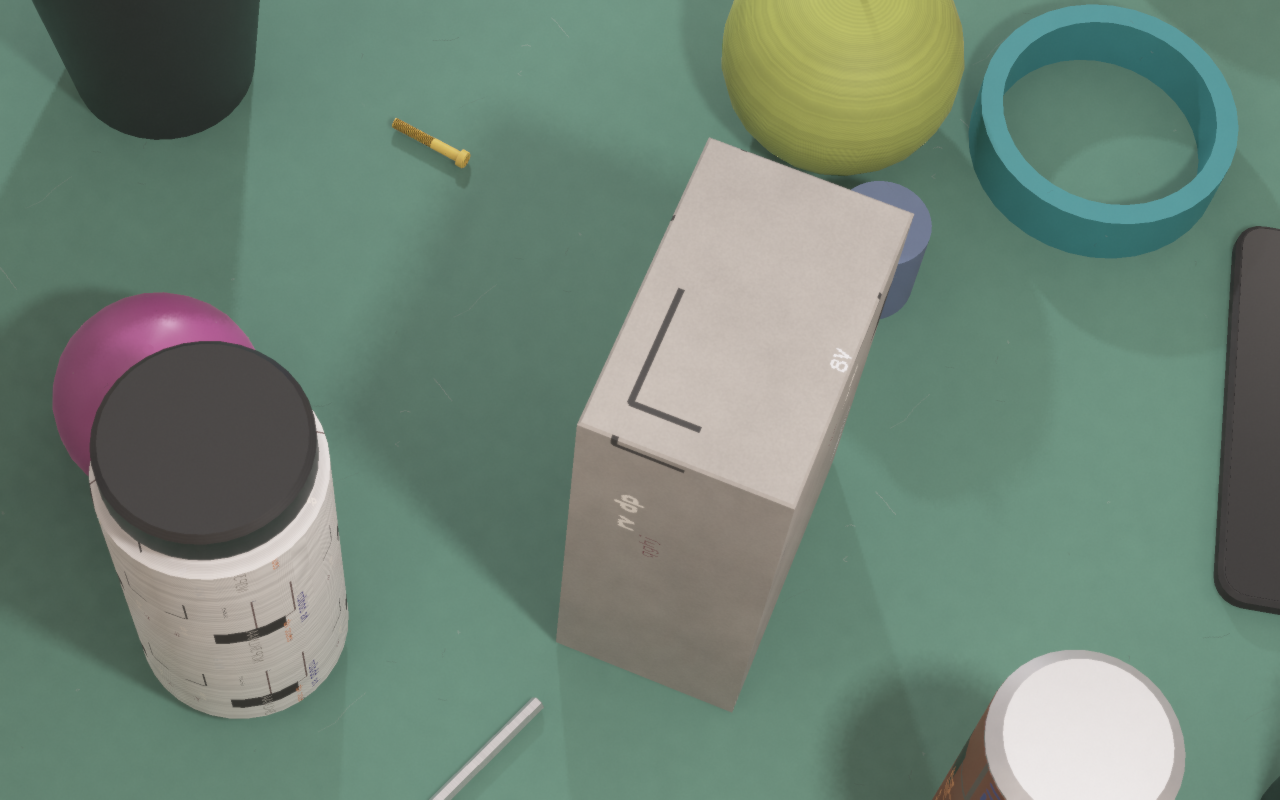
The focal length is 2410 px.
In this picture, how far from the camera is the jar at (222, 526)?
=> Around 24.7 in
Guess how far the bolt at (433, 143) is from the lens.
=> Around 33.2 in
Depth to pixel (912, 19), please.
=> Around 31.4 in
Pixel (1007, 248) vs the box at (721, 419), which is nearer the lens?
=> The box at (721, 419)
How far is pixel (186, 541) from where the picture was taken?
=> Around 24.7 in
